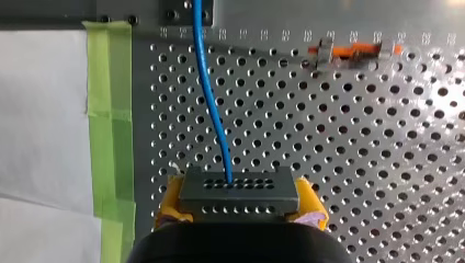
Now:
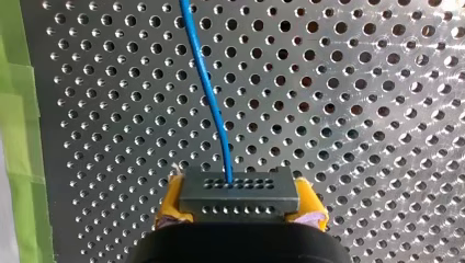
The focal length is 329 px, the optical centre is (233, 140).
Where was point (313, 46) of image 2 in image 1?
[358, 206]
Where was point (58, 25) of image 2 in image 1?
[161, 176]
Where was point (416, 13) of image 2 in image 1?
[438, 188]
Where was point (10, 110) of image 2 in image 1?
[111, 233]
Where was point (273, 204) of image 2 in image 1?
moved
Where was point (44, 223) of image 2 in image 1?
out of view
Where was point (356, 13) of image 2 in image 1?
[392, 185]
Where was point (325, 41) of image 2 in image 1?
[367, 201]
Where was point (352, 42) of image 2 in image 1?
[389, 204]
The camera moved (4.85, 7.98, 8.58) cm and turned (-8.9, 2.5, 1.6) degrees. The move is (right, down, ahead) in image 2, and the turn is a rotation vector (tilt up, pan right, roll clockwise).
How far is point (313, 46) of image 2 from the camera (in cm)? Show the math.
Match in image 1: (358, 206)
Lens distortion: small
With the camera's turn undone = (358, 206) rotated by (8.9, -2.5, -1.6) degrees = (341, 150)
Shift in y = 150 − 46 = 104 px
Pixels from centre = 150 − 140 = 10 px
Depth = (focal length × move down − pixels from centre × move ahead) / shift = (329 × 7.98 − 10 × 8.58) / 104 = (2625.42 − 85.8) / 104 = 2539.62 / 104 = 24.4 cm
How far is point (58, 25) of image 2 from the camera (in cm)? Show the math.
Match in image 1: (161, 176)
Lens distortion: small
With the camera's turn undone = (161, 176) rotated by (8.9, -2.5, -1.6) degrees = (147, 127)
Shift in y = 127 − 25 = 102 px
Pixels from centre = 127 − 140 = -13 px
Depth = (focal length × move down − pixels from centre × move ahead) / shift = (329 × 7.98 − (-13) × 8.58) / 102 = (2625.42 − (-111.54)) / 102 = 2736.96 / 102 = 26.8 cm
